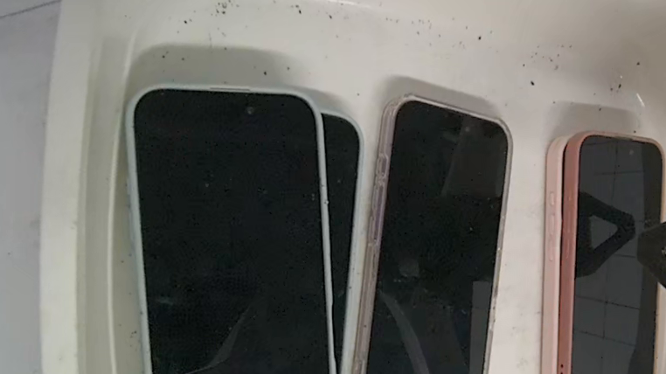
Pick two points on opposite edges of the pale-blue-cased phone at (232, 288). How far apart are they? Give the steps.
True size ≈ 6.9 cm
Edge pixels: (145, 292), (323, 284)
Apparent size = √((323 − 145)² + (292 − 284)²) = 178 px
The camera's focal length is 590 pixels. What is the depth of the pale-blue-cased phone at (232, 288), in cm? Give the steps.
Distance = focal length × true size / apparent size = 590 × 6.9 / 178 = 22.9 cm
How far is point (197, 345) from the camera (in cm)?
22.9
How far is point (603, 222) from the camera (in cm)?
34.7
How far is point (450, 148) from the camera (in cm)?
29.8
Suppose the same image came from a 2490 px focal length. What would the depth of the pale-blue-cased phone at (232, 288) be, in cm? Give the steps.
Distance = focal length × true size / apparent size = 2490 × 6.9 / 178 = 96.5 cm
